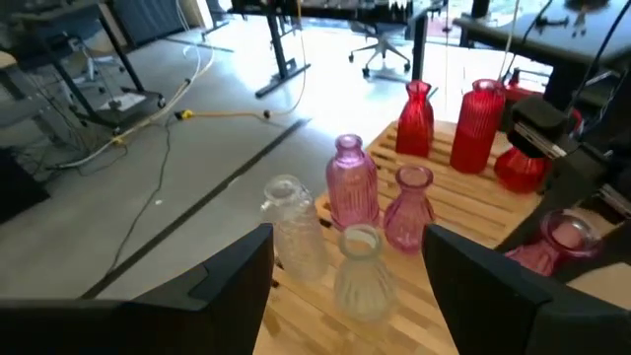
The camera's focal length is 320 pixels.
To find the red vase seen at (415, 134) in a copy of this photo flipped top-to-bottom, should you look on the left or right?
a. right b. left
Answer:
a. right
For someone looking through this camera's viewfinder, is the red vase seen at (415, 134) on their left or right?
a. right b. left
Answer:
a. right
